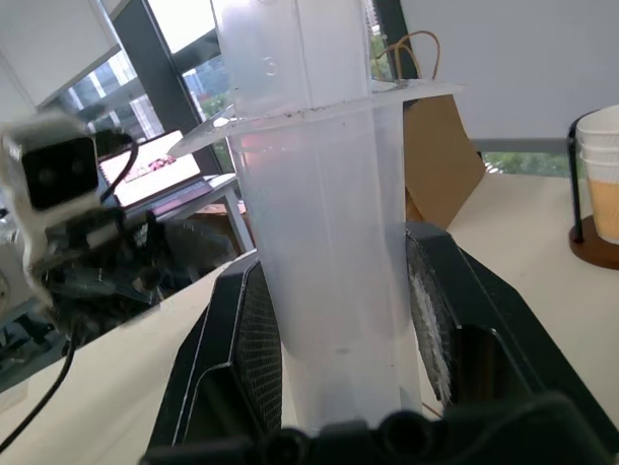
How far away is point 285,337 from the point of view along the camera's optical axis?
0.092 meters

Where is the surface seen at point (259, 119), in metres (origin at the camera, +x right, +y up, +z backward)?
(-0.009, 0.021, -0.075)

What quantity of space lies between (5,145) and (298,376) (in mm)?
195

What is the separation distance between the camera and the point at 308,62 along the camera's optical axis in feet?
0.234

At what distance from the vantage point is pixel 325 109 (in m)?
0.072

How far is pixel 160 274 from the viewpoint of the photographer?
0.229 meters

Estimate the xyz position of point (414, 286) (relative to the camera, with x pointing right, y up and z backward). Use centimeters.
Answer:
(2.3, -1.2, -8.8)

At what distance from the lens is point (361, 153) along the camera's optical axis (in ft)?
0.248

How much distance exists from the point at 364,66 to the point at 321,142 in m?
0.018

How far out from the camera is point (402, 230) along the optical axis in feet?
0.284

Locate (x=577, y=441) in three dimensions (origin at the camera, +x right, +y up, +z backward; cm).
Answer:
(3.4, -2.6, -5.0)

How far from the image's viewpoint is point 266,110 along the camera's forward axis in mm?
76

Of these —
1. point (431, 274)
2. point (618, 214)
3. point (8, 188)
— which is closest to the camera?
point (431, 274)

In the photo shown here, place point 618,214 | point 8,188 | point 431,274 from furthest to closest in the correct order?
1. point 618,214
2. point 8,188
3. point 431,274

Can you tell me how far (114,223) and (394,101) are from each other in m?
0.193

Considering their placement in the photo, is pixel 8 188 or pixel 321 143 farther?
pixel 8 188

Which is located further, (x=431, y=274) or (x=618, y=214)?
(x=618, y=214)

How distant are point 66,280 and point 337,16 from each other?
20.4 centimetres

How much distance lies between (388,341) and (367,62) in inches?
2.31

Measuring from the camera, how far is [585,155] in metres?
0.354

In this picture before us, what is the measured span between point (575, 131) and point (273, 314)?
15.63 inches

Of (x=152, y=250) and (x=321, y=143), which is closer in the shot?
(x=321, y=143)

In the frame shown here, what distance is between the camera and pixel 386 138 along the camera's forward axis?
0.078 meters
